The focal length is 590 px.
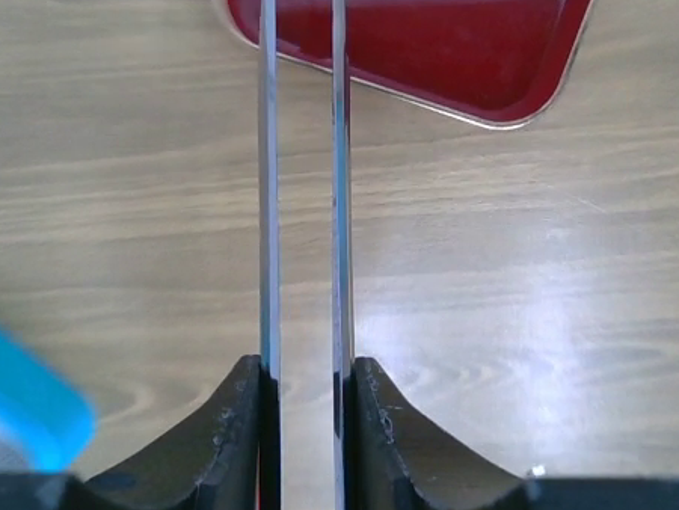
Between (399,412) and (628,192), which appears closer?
(399,412)

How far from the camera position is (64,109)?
297 mm

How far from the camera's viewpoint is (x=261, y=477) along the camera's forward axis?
0.120 meters

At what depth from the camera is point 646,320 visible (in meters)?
0.311

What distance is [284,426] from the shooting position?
320 millimetres

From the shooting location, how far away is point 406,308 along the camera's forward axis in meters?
0.311

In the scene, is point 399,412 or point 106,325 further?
point 106,325

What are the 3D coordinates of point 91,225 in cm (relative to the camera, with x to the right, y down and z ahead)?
(-13.0, -1.5, 30.5)

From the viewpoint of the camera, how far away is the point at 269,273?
295mm

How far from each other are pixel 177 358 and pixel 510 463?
19.3 cm

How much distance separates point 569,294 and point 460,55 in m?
0.133

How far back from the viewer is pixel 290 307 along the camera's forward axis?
31.1 cm

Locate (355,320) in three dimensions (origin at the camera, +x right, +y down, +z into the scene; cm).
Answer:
(0.8, 3.5, 31.2)

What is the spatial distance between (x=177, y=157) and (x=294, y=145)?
60 millimetres

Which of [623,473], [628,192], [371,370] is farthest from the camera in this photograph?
[623,473]

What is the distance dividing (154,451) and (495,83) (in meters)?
0.258

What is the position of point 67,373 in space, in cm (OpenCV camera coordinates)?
(-15.1, 6.6, 31.6)

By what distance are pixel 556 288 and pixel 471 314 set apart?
0.045 meters

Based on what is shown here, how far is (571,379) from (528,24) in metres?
0.180

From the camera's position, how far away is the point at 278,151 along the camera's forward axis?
0.300 m

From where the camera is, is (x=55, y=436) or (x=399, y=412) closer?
(x=399, y=412)

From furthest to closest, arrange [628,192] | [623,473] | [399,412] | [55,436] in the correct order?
[623,473]
[628,192]
[55,436]
[399,412]

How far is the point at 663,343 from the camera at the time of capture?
12.31 inches
